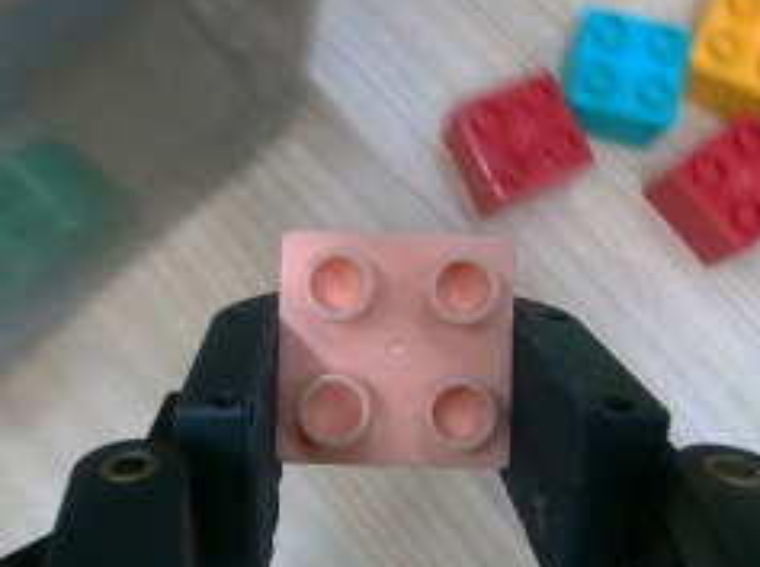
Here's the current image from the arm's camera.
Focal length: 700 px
- Give your best guess for how wide the blue brick at <630, 56> is.
- 1.3 in
